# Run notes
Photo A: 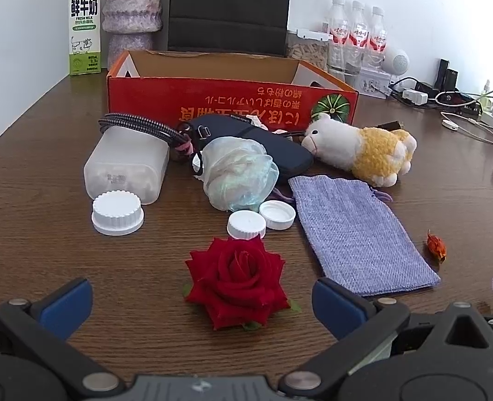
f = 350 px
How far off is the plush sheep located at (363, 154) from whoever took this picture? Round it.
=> about 33 cm
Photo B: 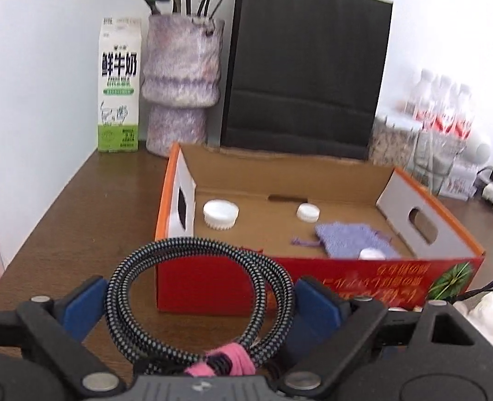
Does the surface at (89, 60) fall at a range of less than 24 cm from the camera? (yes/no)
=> no
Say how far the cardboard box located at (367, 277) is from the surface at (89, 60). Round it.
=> about 59 cm
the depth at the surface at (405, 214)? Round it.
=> about 43 cm
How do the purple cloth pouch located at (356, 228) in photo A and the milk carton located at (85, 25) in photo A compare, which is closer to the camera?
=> the purple cloth pouch
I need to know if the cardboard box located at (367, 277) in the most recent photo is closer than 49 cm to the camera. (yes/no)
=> yes
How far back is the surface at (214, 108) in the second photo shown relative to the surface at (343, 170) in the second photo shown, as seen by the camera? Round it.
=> about 12 cm
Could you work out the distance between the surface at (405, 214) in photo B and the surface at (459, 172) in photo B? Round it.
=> about 27 cm
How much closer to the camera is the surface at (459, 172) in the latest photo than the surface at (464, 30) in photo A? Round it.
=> 24 cm
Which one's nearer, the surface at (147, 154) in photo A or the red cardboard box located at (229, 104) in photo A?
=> the surface at (147, 154) in photo A
